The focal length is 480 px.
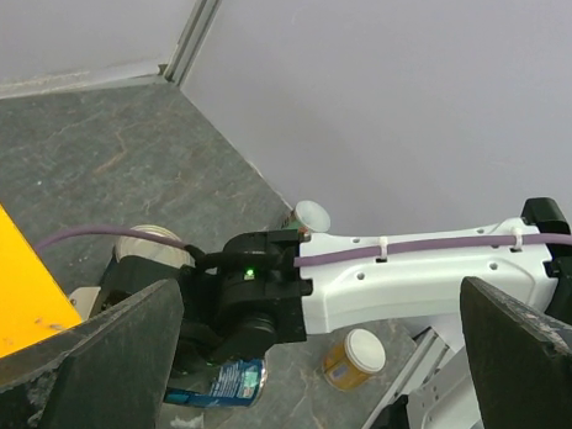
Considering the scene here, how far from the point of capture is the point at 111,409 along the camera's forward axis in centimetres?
10.4

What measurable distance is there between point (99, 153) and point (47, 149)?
0.073 m

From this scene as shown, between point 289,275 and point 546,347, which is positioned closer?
point 546,347

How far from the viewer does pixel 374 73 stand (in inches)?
31.27

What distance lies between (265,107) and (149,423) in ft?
2.804

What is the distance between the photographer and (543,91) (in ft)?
2.167

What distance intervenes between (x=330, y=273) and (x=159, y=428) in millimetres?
328

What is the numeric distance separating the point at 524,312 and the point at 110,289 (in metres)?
0.302

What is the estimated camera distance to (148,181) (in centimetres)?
77.9

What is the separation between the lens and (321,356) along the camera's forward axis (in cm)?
71.6

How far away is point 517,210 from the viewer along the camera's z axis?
0.731 m

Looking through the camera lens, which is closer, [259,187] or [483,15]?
[483,15]

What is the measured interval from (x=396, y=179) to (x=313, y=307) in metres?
0.540

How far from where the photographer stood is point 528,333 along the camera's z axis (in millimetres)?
92

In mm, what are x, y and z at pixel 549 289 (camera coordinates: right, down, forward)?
(182, 52, 317)

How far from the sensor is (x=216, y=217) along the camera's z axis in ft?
2.630

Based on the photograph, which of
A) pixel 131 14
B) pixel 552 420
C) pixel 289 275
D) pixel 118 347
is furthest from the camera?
pixel 131 14

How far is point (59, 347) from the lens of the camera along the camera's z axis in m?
0.097

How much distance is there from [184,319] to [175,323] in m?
0.219

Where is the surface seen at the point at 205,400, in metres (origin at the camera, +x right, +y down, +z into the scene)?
(-0.085, 0.197, 0.514)

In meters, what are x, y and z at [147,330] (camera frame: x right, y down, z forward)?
(-0.035, 0.030, 0.124)

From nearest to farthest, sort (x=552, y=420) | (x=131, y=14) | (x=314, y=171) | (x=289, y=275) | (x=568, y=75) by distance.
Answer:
1. (x=552, y=420)
2. (x=289, y=275)
3. (x=568, y=75)
4. (x=131, y=14)
5. (x=314, y=171)

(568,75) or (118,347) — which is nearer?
(118,347)
